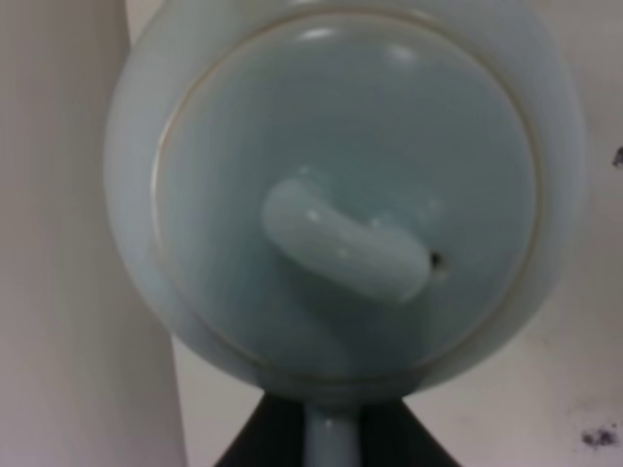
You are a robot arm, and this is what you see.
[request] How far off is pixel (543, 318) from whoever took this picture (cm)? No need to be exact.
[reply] 18 cm
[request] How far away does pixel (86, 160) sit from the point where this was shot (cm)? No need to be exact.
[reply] 29 cm
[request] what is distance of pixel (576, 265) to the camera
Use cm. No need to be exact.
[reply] 16 cm
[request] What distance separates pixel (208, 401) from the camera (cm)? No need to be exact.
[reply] 31 cm
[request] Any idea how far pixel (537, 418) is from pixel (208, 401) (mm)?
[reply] 175 mm
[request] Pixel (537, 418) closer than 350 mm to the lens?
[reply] Yes
